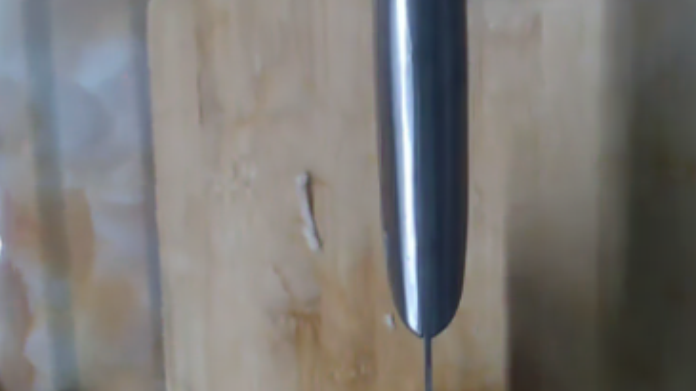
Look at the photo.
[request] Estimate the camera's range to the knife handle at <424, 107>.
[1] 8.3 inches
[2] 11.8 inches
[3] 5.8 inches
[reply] 3
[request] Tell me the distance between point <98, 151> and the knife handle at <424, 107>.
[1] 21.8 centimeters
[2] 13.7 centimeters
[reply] 1
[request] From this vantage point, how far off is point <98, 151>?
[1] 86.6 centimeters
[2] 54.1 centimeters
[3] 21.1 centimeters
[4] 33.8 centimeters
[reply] 4
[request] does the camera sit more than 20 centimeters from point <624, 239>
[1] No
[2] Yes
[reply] 2
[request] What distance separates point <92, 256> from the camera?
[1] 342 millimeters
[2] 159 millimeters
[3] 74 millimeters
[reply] 1
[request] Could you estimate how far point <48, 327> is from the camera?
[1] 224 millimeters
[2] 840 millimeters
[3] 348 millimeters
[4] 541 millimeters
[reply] 3
